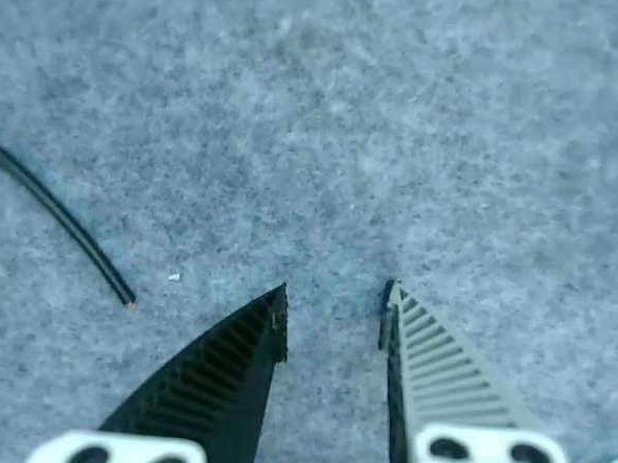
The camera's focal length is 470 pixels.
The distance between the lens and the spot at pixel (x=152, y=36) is 0.126 meters.
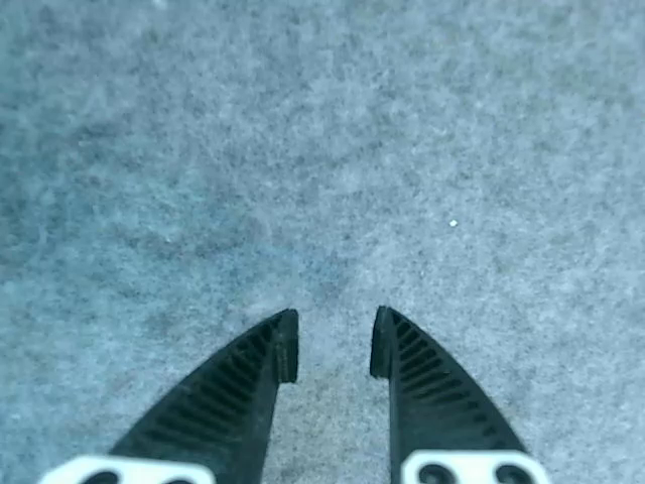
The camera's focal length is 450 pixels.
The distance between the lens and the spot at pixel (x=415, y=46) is 0.124 meters.
